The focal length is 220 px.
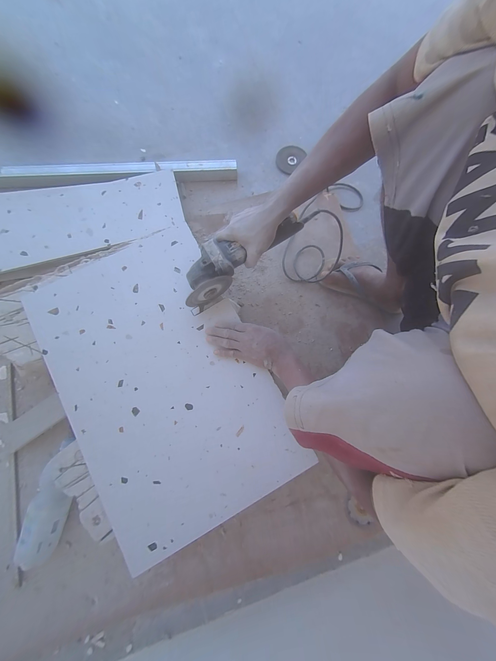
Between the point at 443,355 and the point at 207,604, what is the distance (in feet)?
2.37

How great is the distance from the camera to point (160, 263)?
0.49 meters

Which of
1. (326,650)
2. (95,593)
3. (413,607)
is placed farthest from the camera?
(95,593)

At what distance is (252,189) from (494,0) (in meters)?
0.54

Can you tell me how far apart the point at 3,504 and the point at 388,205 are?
3.198 feet

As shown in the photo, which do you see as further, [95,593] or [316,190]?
[95,593]

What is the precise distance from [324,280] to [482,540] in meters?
0.53

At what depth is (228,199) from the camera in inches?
25.16

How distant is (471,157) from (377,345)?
16.9cm

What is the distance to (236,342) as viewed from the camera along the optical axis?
431 mm

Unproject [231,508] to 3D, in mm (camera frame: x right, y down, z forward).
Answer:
(-31, 332, 402)

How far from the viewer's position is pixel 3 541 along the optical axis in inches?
19.28

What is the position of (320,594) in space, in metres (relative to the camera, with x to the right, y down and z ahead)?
(0.151, 0.550, 0.450)

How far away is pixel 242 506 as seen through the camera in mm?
405

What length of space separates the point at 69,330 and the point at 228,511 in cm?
48.3

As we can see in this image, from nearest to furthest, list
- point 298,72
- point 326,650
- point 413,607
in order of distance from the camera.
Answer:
point 326,650, point 413,607, point 298,72

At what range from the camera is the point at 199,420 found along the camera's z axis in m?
0.43

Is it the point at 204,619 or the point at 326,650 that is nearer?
the point at 326,650

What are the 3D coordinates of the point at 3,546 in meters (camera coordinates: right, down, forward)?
(-0.552, 0.487, 0.488)

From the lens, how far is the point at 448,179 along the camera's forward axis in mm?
222

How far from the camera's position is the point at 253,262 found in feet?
1.41

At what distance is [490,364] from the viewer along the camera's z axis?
0.395 feet
